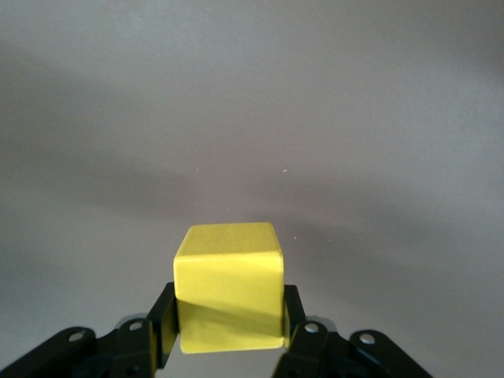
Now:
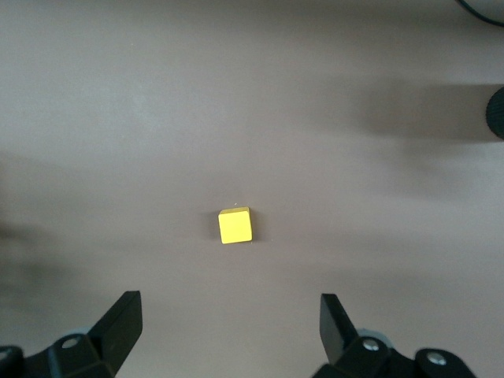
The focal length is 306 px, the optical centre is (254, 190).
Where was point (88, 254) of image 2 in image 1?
[22, 201]
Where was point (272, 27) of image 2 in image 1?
out of view
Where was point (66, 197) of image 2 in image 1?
out of view
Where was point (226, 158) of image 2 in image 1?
[285, 85]
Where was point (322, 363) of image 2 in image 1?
on the gripper
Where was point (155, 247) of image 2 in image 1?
[134, 213]
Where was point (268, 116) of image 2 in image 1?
[384, 20]
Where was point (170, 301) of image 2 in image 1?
[146, 296]
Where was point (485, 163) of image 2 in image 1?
out of view
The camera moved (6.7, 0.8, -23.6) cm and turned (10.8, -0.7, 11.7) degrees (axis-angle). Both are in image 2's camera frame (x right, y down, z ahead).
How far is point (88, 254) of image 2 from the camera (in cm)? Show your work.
Same point in image 1: (22, 201)
Lens distortion: small
Without the rotation = (22, 201) rotated by (-10.8, 0.7, -11.7) degrees = (32, 308)
Parallax in x = 32 - 88 = -56 px
Pixels from centre = 32 - 254 = -222 px
Depth = (focal length * move right - pixels from centre * move ahead) / parallax = (306 * 6.7 - (-222) * (-23.6)) / (-56) = (2050.2 - 5239.2) / (-56) = -3189 / (-56) = 56.9 cm
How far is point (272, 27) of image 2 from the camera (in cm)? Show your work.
Same point in image 1: out of view, so can't triangulate
Depth ≈ 51.4 cm
